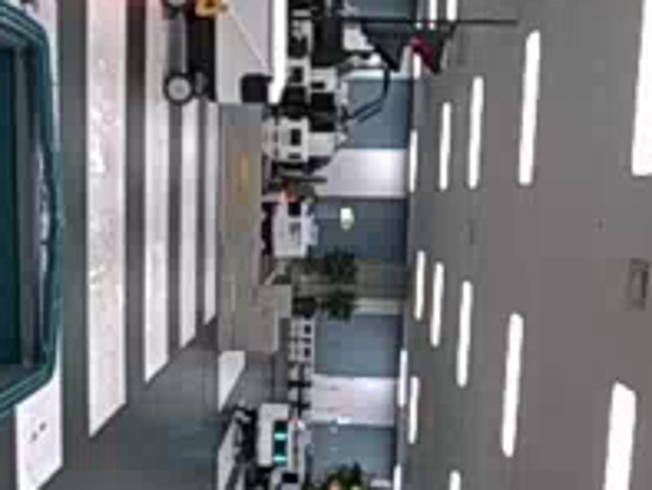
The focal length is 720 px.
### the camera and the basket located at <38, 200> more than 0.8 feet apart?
yes

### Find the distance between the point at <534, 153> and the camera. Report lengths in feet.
Around 20.5 feet.

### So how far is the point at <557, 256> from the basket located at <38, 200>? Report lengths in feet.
Roughly 17.6 feet in a straight line.

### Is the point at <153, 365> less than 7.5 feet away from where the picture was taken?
no

